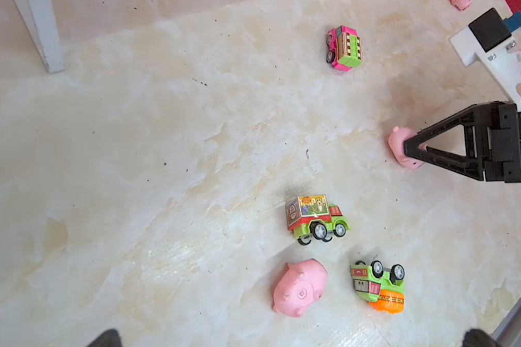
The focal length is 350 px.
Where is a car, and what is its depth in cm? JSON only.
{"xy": [378, 284], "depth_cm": 30.7}
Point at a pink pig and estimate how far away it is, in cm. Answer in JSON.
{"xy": [299, 288], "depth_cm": 27.3}
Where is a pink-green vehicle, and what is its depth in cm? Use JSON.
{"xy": [344, 55], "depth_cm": 36.8}
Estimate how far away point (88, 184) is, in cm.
25.8
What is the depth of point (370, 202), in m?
0.361
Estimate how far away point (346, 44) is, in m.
0.373
